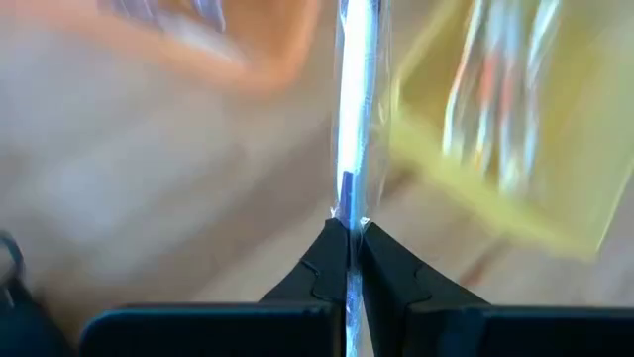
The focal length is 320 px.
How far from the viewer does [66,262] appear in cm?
18.7

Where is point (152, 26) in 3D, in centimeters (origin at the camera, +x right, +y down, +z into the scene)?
(-10.8, -10.1, 20.6)

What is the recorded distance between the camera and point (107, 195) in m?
0.20

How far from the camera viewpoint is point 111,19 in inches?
7.86

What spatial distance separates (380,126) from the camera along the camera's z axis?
250 millimetres

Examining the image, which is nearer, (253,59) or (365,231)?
(365,231)

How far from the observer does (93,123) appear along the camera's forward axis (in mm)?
196

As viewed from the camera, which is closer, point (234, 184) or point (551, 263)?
point (234, 184)

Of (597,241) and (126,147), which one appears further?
(597,241)

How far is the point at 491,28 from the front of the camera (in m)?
0.28

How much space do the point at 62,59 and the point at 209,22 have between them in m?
0.09

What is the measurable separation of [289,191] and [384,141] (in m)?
0.09

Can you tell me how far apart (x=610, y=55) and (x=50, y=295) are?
1.633ft

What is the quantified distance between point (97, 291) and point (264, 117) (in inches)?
5.93

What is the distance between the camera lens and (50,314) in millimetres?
184

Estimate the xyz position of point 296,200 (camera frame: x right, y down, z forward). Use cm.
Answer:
(-1.6, 1.4, 23.1)

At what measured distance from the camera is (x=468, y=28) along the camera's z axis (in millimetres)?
269

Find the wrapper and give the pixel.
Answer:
(348, 202)
